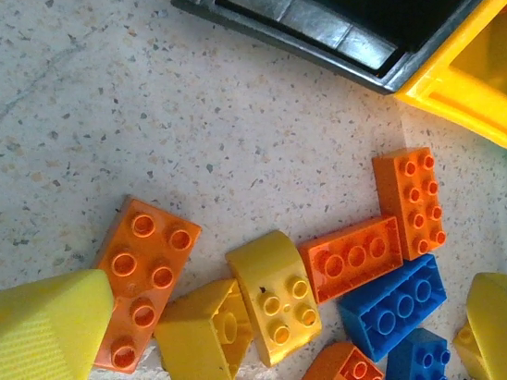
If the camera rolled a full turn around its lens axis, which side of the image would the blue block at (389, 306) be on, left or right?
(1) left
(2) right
2
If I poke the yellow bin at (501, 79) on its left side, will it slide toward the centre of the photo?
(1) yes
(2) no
2
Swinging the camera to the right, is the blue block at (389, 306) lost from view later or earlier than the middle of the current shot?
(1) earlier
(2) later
2
